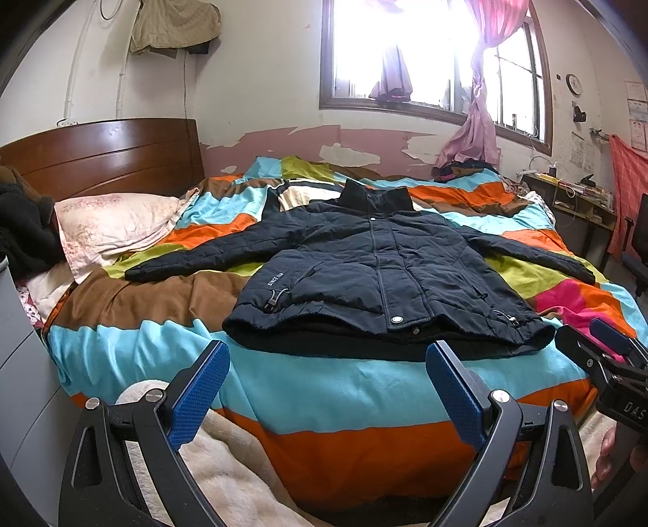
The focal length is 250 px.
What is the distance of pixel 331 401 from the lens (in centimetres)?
21.4

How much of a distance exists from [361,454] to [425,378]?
10.0 centimetres

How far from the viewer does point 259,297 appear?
33.6cm

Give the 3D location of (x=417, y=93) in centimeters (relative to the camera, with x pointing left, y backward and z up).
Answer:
(-60.9, -122.8, 117.3)

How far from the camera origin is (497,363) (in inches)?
8.95

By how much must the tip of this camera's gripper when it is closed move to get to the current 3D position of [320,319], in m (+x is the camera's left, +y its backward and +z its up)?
(0.005, -0.148, -0.018)

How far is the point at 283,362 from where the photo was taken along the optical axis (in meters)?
0.245

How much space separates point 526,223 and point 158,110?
195.7cm

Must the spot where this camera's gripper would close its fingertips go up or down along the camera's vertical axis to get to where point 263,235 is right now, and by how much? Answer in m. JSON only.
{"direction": "up", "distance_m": 0.130}

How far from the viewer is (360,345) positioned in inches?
10.01

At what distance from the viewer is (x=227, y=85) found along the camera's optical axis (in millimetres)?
1195

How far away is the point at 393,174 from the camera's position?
1.469 meters

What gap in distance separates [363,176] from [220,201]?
80.4 centimetres

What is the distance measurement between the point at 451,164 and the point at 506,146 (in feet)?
1.853

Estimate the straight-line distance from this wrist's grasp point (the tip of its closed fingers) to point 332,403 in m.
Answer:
0.122

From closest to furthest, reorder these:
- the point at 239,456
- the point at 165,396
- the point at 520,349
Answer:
1. the point at 165,396
2. the point at 239,456
3. the point at 520,349

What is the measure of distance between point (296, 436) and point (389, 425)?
0.088 m

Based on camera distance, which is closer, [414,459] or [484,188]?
[414,459]

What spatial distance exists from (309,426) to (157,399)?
6.97 inches

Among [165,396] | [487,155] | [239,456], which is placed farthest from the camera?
[487,155]

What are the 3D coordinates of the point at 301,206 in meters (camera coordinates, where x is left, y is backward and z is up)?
(0.076, -0.766, 0.212)

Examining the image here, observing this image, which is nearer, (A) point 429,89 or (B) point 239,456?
(B) point 239,456

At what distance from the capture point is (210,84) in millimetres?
1178

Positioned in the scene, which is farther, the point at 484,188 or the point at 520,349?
the point at 484,188

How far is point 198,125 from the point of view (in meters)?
1.317

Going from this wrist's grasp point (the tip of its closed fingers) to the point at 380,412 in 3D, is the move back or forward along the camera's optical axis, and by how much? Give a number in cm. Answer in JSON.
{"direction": "forward", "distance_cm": 7.2}

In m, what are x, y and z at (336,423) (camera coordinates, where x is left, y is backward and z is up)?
(-0.011, -0.200, -0.141)
